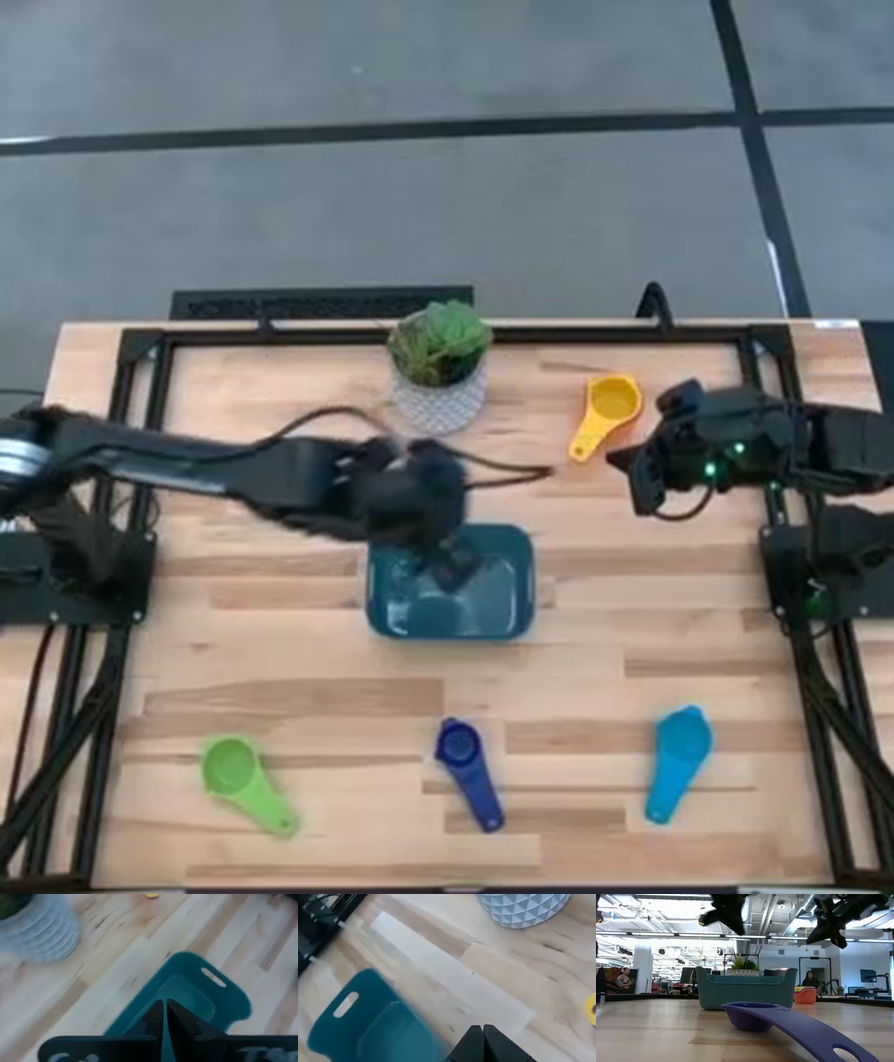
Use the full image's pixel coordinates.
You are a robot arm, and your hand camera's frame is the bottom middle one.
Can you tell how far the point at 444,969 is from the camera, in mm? Estimated at 407 mm.
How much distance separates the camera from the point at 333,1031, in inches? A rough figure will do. Maybe 15 in.
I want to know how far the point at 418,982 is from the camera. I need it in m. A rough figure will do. 0.42 m from the camera.
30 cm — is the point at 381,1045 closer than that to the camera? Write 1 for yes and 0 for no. 0
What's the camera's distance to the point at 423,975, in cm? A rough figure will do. Somewhere near 43 cm.
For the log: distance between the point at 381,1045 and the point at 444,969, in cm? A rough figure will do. Close to 15 cm.
